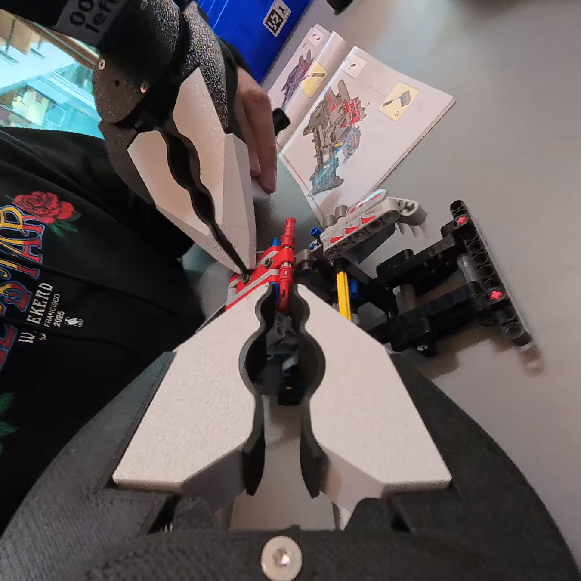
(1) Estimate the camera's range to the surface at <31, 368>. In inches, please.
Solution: 10.6 in.
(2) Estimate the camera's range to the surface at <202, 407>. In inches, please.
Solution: 3.0 in.
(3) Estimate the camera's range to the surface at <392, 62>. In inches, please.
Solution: 13.0 in.
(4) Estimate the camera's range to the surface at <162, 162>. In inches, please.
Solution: 7.6 in.
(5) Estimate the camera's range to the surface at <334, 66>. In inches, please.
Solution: 15.4 in.
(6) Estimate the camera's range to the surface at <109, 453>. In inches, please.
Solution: 2.5 in.
